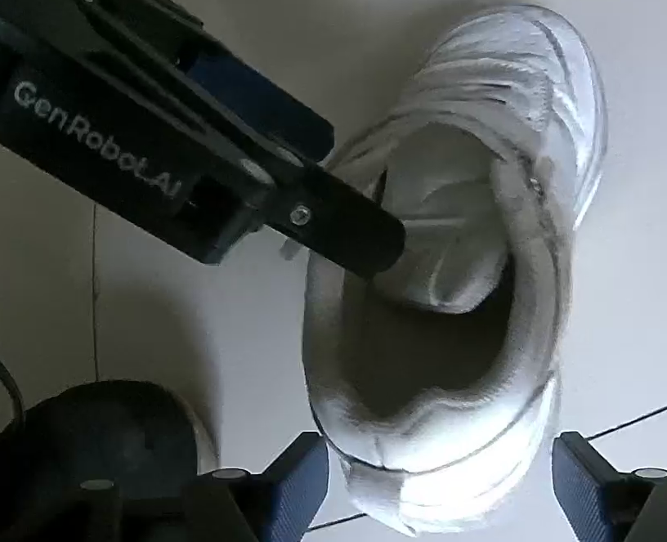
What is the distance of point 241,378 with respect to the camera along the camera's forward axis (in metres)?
0.263

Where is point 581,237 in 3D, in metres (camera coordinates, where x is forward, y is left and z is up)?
(0.231, -0.098, 0.014)

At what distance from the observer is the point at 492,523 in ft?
0.647

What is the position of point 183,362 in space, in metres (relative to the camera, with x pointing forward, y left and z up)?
(0.278, 0.071, -0.041)

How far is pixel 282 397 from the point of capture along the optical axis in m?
0.251

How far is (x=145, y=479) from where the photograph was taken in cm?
21.6

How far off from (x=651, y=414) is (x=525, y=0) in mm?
230

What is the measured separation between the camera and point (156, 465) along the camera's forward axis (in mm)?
221

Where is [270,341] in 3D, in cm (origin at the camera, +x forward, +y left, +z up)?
(26.5, 2.7, -3.0)

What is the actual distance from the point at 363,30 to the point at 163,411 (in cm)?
23.1

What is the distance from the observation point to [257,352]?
26.5 cm

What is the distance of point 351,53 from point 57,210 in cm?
20.8

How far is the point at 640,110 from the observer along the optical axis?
0.246 meters

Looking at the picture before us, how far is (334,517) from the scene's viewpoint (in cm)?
22.1

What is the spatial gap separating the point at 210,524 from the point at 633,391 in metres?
0.171

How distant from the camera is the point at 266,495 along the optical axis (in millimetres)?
101

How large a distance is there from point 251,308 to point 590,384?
15.0cm
